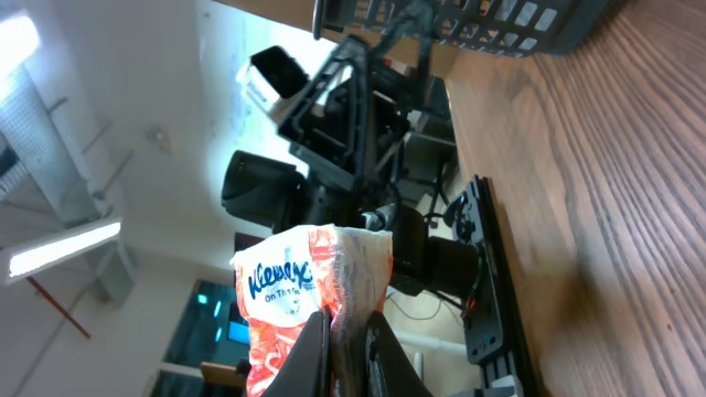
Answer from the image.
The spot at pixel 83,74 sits 2.64 metres from the camera.
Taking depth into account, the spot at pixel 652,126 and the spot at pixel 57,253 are 2.48 metres apart.
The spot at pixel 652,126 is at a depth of 0.27 metres.
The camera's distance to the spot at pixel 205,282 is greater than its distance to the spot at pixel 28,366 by 1.15 metres.
